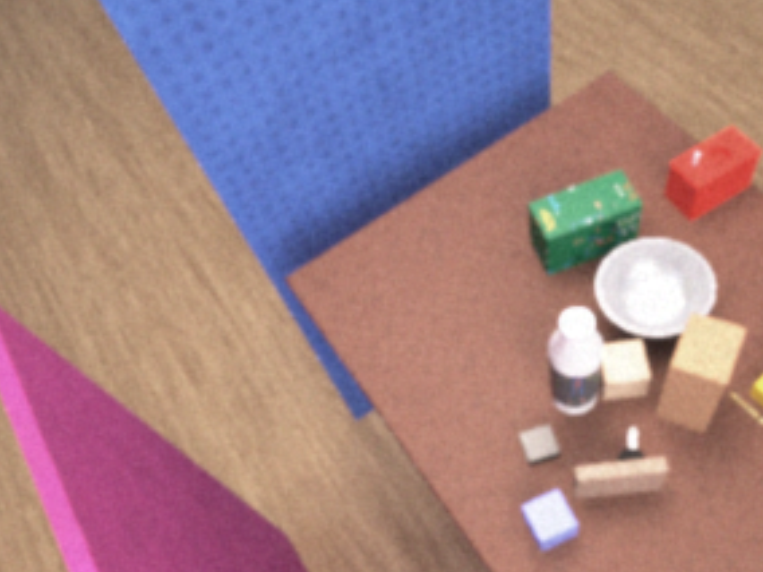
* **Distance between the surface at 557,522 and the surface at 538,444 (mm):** 93 millimetres
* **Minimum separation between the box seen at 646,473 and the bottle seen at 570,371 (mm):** 80 millimetres
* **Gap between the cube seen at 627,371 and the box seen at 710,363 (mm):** 16 millimetres
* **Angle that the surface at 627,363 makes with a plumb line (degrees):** 89°
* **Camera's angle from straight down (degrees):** 34°
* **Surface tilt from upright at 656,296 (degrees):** 88°
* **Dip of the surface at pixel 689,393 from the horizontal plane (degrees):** 90°
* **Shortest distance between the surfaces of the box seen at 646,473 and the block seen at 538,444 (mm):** 33 millimetres
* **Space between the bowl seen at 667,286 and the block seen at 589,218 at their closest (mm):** 23 millimetres
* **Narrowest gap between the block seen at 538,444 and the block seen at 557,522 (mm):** 44 millimetres
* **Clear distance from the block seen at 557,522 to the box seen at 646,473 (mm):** 17 millimetres
